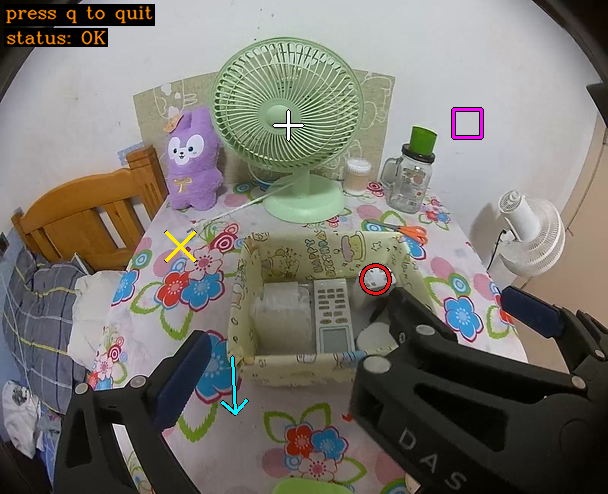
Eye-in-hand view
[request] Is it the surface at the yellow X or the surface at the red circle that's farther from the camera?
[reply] The surface at the yellow X.
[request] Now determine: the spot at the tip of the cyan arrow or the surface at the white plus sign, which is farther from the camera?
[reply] The surface at the white plus sign.
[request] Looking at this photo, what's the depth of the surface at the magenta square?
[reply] Roughly 0.43 meters.
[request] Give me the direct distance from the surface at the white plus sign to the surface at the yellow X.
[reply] Roughly 0.29 meters.
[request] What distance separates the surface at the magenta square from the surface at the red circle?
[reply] Roughly 0.55 meters.
